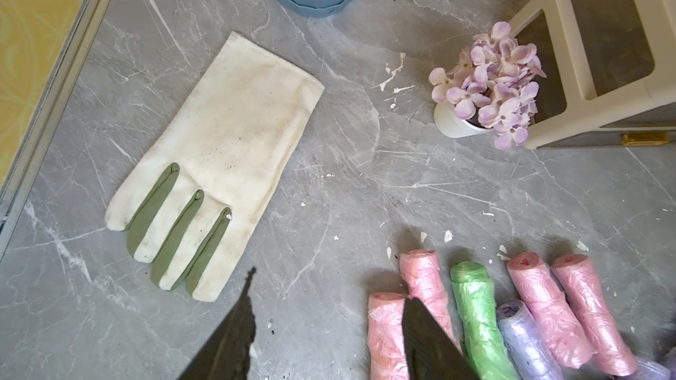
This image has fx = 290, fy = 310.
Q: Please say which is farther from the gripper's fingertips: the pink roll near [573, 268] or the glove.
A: pink roll
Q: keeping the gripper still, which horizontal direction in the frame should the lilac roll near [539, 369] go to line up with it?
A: left
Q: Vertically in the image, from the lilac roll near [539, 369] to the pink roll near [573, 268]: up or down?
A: up
